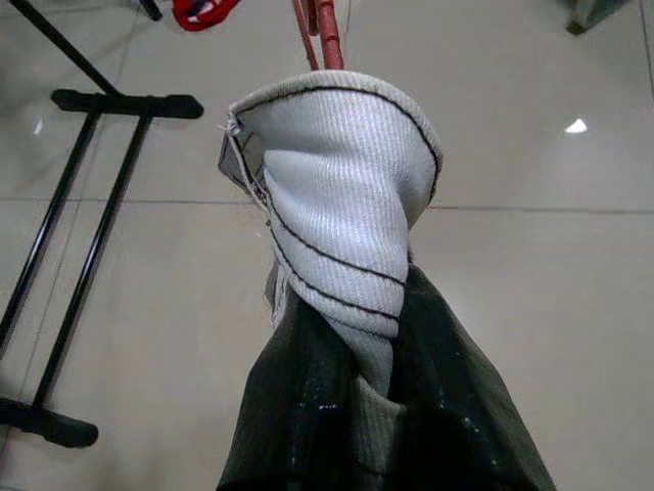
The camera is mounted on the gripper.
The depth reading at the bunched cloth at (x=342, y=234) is 6.4 cm.
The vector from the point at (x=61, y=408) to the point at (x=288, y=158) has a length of 93.7 cm.
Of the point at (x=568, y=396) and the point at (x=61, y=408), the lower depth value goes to the point at (x=568, y=396).
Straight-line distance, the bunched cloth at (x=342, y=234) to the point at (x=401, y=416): 2.8 cm.
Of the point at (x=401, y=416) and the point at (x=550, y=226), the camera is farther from the point at (x=550, y=226).
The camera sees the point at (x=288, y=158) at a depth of 7.4 cm.
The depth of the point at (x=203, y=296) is 79.4 cm.
